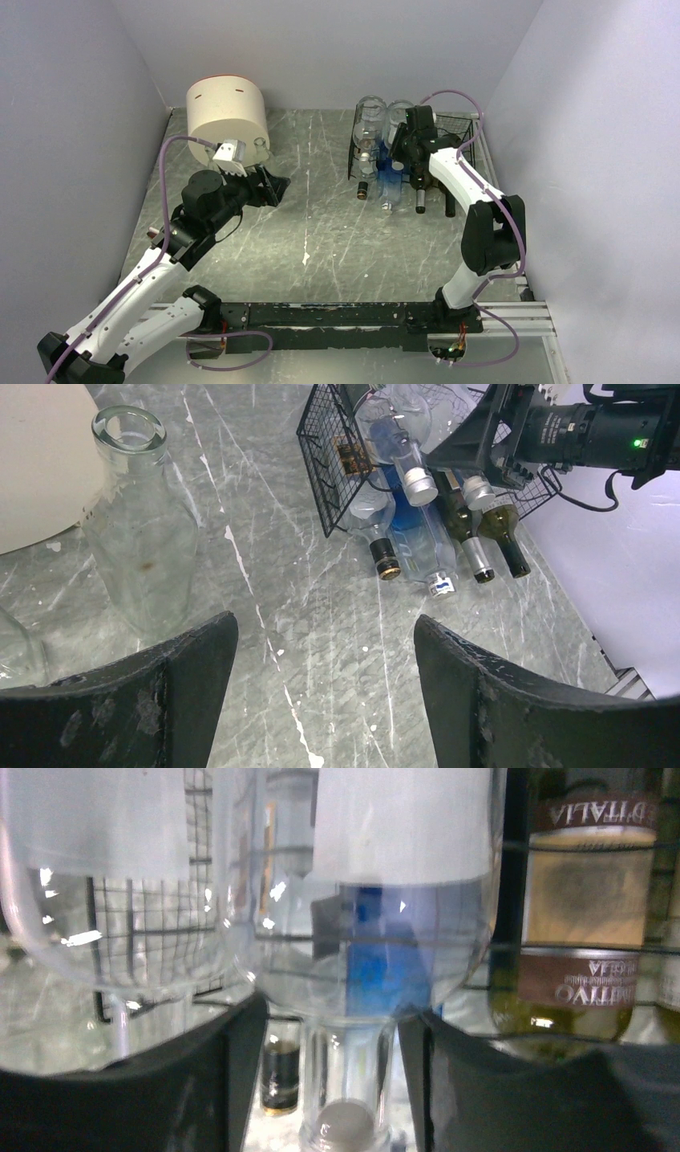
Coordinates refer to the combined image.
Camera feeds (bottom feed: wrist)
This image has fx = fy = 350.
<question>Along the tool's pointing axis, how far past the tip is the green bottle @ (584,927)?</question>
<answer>Approximately 3.6 cm.</answer>
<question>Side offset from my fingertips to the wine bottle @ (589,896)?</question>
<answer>12.0 cm to the right or so.</answer>
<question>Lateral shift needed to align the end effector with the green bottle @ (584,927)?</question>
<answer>For the green bottle @ (584,927): 11.9 cm to the right.</answer>
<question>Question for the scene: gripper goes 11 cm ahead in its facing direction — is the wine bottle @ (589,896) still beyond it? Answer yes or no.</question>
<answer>No</answer>
